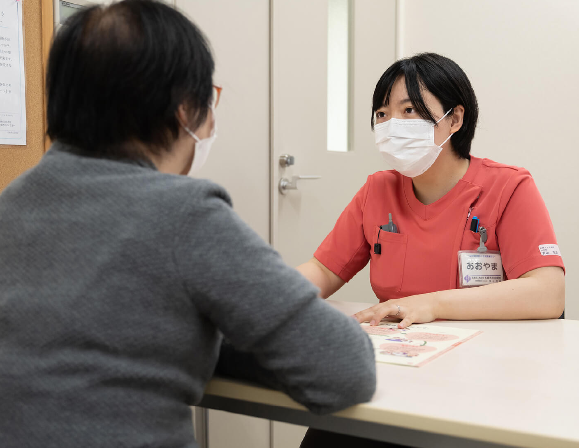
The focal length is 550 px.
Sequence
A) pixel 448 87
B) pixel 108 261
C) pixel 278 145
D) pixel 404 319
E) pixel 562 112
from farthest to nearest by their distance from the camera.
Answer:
pixel 562 112
pixel 278 145
pixel 448 87
pixel 404 319
pixel 108 261

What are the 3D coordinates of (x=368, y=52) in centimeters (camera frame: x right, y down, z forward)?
(41, -88, 284)

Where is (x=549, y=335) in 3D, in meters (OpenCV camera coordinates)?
(0.52, 0.22, 1.11)

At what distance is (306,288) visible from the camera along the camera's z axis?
646 millimetres

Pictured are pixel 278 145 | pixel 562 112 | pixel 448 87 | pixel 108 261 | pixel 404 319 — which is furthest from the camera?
pixel 562 112

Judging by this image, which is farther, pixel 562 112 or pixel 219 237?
pixel 562 112

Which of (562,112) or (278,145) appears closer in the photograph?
(278,145)

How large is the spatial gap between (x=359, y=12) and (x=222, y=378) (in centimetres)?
235

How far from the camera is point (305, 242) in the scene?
2415 millimetres

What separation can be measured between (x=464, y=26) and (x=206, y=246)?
2710 mm

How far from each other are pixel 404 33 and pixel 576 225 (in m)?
1.37

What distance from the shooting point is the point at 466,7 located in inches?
113

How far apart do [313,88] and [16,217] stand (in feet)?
6.26

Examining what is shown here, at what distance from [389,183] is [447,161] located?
18cm

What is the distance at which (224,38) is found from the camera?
6.35 ft

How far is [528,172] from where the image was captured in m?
1.42

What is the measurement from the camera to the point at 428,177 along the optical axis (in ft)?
5.18

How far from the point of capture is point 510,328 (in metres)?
1.16

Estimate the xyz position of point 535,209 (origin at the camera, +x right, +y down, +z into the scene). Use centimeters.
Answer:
(61, -4, 137)

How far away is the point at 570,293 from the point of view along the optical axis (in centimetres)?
267

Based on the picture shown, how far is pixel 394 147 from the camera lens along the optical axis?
1.55 metres

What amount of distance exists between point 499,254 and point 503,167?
9.6 inches

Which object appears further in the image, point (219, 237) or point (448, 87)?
point (448, 87)
